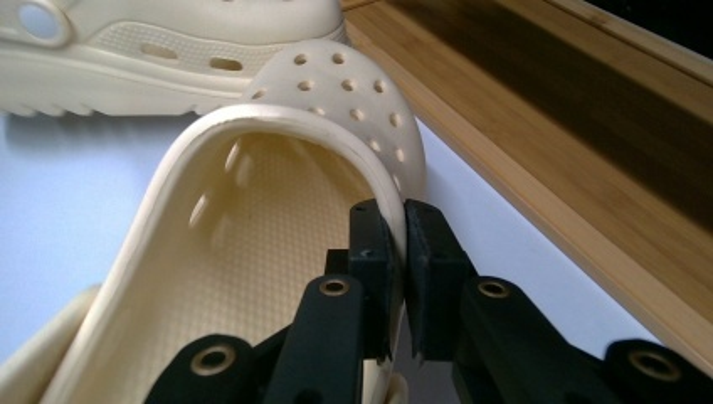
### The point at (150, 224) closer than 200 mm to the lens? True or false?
True.

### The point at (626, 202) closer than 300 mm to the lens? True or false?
True.

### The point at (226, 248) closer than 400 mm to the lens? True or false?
True.

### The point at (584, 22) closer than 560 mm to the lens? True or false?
True.

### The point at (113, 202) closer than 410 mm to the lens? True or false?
True.

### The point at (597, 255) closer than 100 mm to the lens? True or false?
False.

